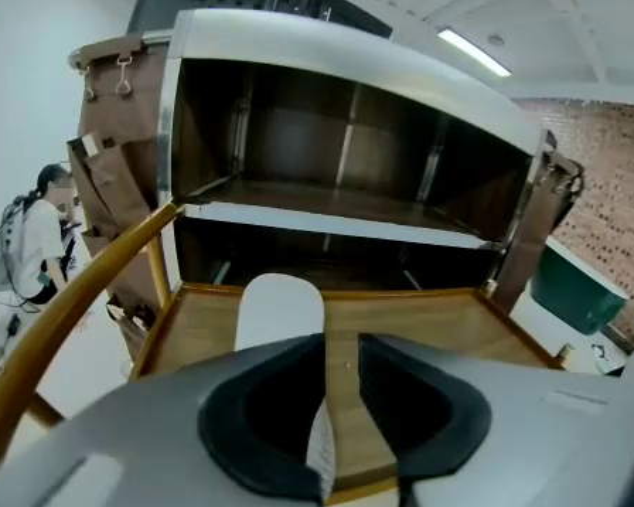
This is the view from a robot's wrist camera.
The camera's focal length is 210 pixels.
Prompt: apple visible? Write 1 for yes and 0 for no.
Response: 0

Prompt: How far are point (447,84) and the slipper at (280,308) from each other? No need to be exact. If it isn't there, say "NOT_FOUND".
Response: approx 44 cm

